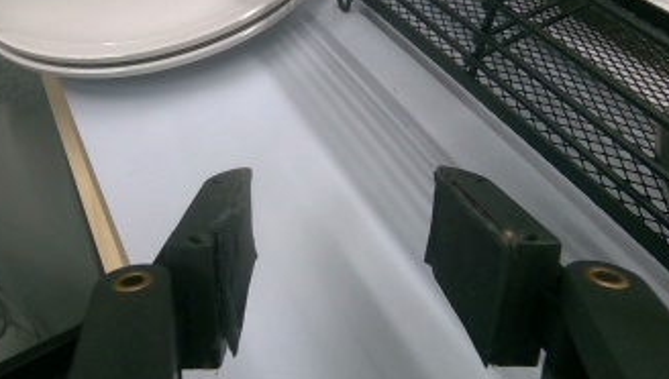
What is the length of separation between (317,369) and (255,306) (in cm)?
2.8

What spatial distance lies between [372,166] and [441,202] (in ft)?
0.259

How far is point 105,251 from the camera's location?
16.2 centimetres

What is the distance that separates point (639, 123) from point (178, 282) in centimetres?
18.2

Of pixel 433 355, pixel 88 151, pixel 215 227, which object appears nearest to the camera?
pixel 215 227

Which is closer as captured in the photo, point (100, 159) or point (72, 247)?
point (100, 159)

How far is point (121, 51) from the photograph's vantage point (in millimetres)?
179

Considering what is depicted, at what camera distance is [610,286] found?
6.6cm

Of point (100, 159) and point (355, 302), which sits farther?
point (100, 159)

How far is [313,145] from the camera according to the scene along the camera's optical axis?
0.180 metres

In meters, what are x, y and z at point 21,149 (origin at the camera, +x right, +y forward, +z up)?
(-0.182, 0.244, 0.023)

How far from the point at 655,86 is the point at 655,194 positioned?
0.057 metres

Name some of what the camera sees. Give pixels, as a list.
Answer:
- basket (525, 37)

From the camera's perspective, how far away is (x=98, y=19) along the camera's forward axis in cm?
21.4

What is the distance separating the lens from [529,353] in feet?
0.254

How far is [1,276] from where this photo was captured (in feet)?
0.700

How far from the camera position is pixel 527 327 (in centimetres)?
7.6

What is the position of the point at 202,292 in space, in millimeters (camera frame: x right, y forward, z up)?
(-21, 71, -17)
